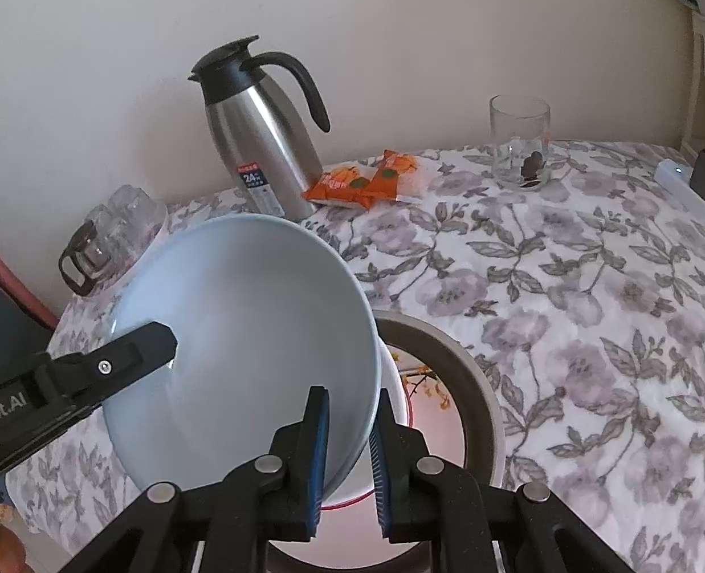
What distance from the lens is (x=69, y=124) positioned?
1.749 ft

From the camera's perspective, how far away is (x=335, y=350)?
123 millimetres

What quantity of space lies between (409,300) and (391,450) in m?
0.29

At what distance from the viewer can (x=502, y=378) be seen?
0.943ft

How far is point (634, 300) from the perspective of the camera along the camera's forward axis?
0.28 metres

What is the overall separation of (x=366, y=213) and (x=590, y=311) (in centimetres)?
31.1

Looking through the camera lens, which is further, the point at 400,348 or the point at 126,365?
the point at 400,348

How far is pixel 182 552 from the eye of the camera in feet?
0.17

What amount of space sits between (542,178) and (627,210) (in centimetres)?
13.0

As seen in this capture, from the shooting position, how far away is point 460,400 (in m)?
0.23

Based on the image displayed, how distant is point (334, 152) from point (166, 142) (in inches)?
13.47

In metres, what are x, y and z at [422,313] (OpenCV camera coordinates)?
(0.072, 0.028, 0.354)

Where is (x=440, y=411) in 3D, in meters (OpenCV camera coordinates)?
(0.065, 0.091, 0.239)

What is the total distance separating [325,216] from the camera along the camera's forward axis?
1.637 ft

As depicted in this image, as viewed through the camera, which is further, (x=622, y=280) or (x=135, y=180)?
(x=135, y=180)

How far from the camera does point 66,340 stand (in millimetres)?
533

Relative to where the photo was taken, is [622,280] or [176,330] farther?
[622,280]
